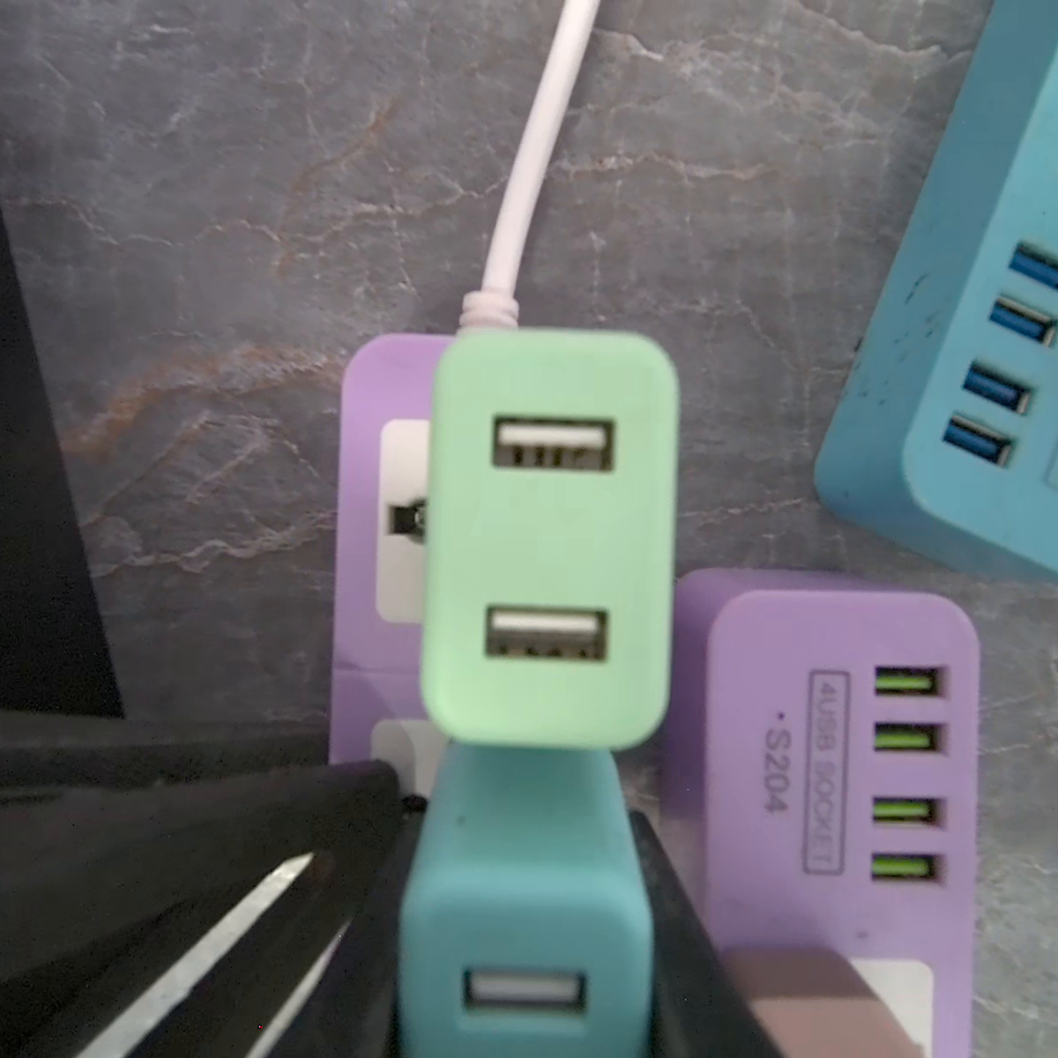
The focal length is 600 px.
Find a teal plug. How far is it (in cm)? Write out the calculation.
Location: (520, 879)
Edges: (400, 900), (648, 900)
Size in the image = 648 - 400 = 248 px
Actual size ~ 2.5 cm
Depth = focal length * actual size / size in the image = 600 * 2.5 / 248 = 6.0 cm
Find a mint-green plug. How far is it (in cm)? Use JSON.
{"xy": [547, 540], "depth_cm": 5.7}
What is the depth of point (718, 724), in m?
0.106
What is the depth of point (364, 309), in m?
0.136
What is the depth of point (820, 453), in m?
0.137
